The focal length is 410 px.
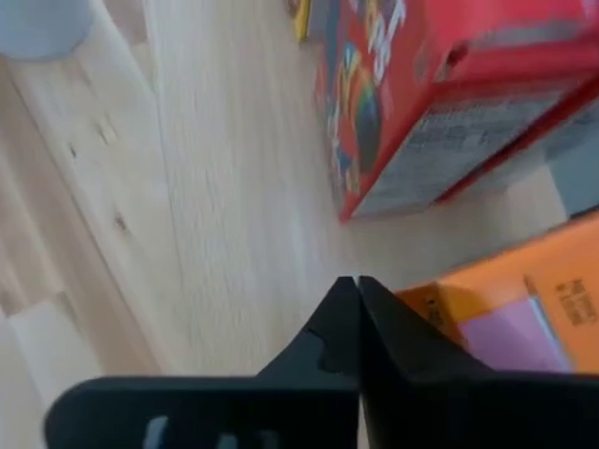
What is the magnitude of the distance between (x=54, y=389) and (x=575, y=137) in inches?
13.71

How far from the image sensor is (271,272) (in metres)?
0.18

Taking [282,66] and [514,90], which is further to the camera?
[282,66]

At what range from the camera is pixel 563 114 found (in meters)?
0.11

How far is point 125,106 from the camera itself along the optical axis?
1.168 ft

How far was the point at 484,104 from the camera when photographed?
0.09m

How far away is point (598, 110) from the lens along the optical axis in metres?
0.11

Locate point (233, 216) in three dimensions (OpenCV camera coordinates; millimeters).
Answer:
(-29, -4, 183)

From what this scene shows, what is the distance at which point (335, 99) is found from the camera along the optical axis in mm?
169

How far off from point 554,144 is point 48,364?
342 millimetres

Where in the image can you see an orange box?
(423, 303)

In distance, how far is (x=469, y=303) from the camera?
0.265 ft

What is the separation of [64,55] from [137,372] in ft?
0.93

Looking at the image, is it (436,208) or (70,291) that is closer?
(436,208)

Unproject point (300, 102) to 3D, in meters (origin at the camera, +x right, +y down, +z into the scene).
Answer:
(0.000, -0.060, 0.199)

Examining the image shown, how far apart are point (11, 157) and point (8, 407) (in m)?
0.19

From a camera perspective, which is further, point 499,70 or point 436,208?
point 436,208

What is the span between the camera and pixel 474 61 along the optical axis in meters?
0.08
